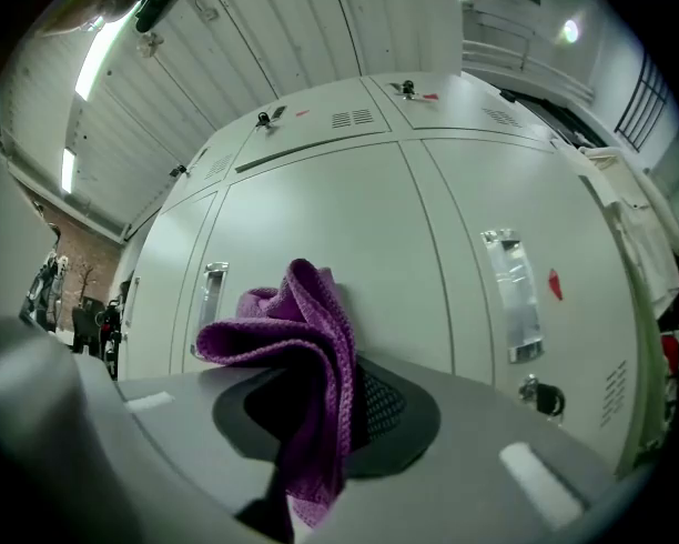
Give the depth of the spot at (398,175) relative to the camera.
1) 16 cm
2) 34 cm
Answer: 1)
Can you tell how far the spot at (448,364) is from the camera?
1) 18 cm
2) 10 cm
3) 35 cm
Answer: 2)
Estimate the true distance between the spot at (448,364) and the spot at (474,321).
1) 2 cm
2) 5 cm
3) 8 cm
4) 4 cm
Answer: 4)
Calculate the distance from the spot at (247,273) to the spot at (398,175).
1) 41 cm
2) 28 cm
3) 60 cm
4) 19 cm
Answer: 4)
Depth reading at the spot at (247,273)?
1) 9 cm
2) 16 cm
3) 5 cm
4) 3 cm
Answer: 2)
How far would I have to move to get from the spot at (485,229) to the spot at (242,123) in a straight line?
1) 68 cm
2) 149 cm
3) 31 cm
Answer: 1)
